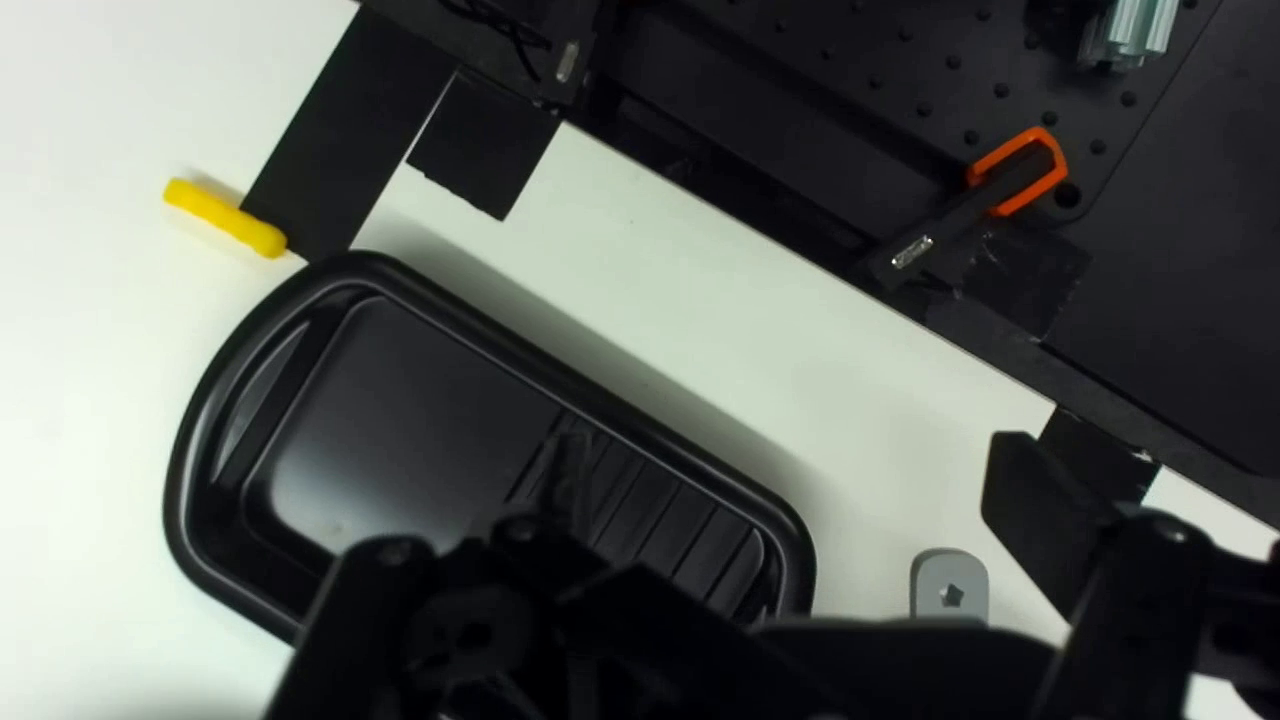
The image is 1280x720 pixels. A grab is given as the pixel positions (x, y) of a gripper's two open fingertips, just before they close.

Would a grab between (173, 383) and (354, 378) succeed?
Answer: Yes

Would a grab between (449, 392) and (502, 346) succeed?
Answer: No

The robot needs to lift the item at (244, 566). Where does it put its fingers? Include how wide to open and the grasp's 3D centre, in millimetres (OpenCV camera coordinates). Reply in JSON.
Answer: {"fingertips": [[498, 379], [544, 326]], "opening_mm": 31, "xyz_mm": [-52, -4, 315]}

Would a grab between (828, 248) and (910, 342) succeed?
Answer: No

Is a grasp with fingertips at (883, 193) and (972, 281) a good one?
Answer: Yes

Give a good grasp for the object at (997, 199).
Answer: [[915, 182], [975, 270]]

